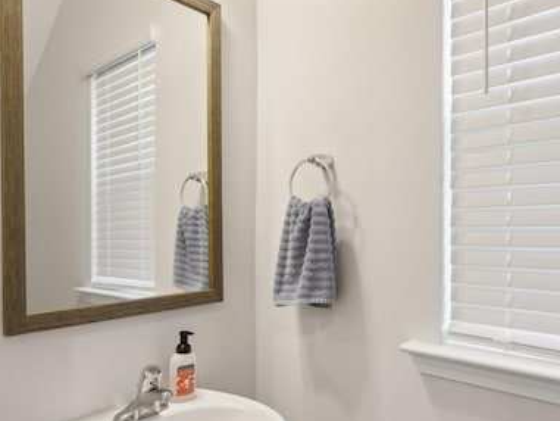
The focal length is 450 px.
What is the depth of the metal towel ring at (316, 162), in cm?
131.4
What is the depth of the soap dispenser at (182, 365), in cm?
122.6
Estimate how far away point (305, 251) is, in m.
1.245
